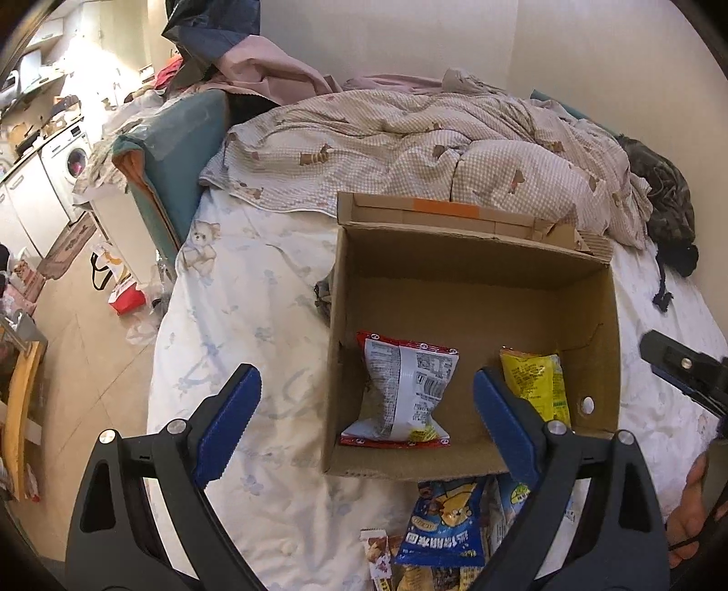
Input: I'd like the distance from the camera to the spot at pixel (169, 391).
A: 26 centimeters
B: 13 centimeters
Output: A
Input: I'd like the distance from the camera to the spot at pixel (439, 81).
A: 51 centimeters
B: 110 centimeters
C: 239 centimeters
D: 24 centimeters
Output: B
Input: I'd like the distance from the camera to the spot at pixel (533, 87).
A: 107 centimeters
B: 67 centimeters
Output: A
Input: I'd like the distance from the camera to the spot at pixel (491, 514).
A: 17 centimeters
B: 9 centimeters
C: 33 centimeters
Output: A
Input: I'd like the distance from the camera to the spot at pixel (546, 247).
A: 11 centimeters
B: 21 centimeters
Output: B
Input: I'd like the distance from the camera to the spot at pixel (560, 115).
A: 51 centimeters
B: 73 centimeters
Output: B
